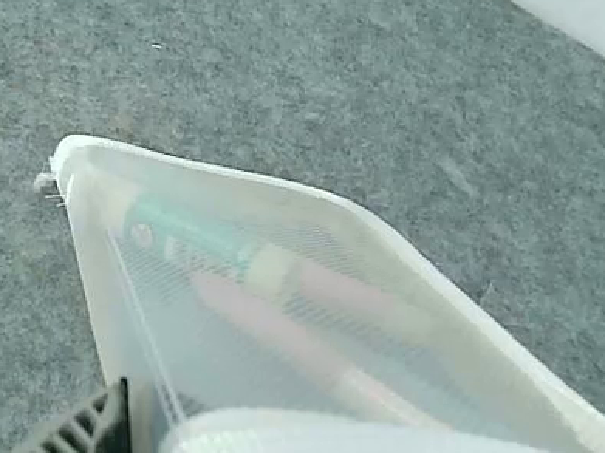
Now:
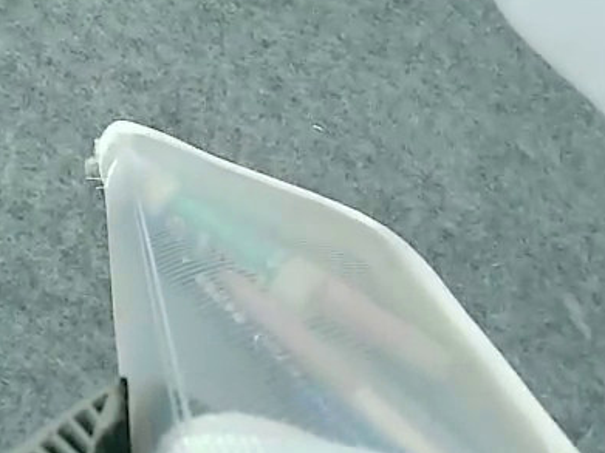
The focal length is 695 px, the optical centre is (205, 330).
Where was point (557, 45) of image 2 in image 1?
out of view
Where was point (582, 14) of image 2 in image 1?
out of view
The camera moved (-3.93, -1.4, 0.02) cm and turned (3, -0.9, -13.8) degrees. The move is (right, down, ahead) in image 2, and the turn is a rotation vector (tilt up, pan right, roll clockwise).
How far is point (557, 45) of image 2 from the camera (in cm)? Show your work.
Same point in image 1: out of view, so can't triangulate
Estimated depth ≈ 42.1 cm
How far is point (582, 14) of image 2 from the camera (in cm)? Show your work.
Same point in image 1: out of view, so can't triangulate
Estimated depth ≈ 40.5 cm
